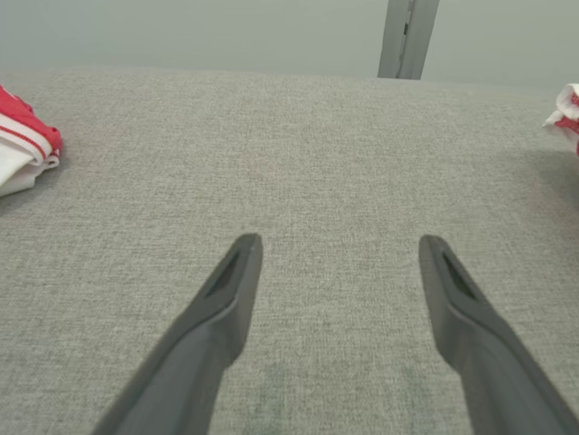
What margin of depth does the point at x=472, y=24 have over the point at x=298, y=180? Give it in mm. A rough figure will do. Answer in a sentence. The distance from the camera to the point at x=472, y=24 exceeds that to the point at x=298, y=180 by 365 mm.
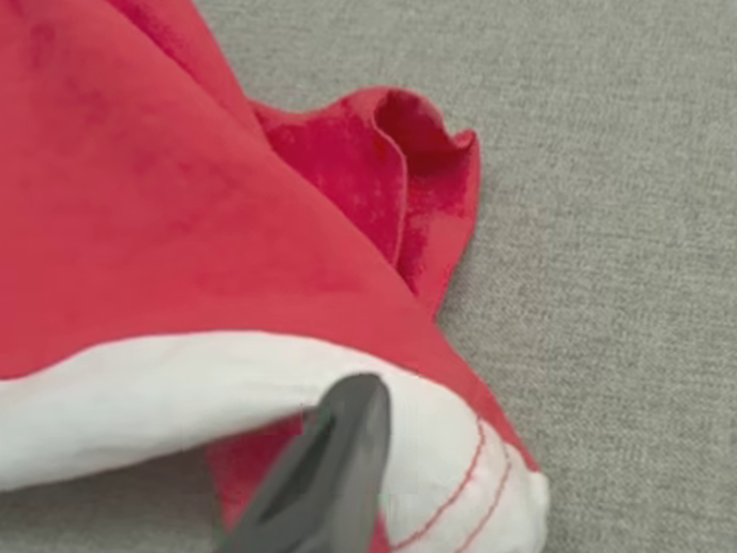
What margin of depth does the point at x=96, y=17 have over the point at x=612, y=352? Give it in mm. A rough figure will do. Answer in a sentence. The distance from the camera to the point at x=96, y=17 exceeds that to the point at x=612, y=352 by 43 mm.
